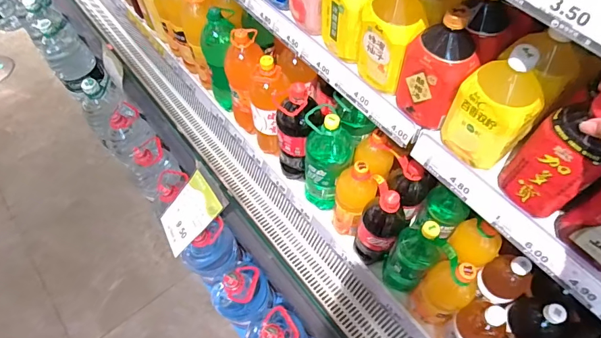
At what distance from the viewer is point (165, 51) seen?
1.259 m

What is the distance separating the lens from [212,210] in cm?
101.0

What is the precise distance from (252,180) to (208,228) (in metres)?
0.203

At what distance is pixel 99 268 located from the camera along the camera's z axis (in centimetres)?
133.5

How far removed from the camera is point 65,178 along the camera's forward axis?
1510 mm

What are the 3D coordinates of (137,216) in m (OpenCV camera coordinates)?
(-0.578, 0.169, 1.423)

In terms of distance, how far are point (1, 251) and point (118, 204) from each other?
41.3 cm

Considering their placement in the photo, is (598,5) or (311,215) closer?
(598,5)

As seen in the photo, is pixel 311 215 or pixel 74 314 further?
pixel 74 314

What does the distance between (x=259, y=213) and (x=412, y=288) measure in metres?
0.473

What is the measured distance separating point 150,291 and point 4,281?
1.565 feet

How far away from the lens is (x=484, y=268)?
31.56 inches

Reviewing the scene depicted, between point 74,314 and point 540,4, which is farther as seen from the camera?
point 74,314

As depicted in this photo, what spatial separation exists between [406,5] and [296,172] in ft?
1.829

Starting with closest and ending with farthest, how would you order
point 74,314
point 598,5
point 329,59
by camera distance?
point 598,5 < point 329,59 < point 74,314

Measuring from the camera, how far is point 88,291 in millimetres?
1298

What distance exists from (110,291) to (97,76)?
79.6 cm

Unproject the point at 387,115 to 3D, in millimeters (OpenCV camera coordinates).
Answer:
(151, -93, 693)

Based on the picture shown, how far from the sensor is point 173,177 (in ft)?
3.969

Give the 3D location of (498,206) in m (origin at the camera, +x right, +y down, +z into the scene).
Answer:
(0.295, 0.056, 0.600)

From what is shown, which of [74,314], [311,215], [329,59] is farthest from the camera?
[74,314]

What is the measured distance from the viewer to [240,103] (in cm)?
102.7

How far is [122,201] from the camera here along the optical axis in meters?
1.448
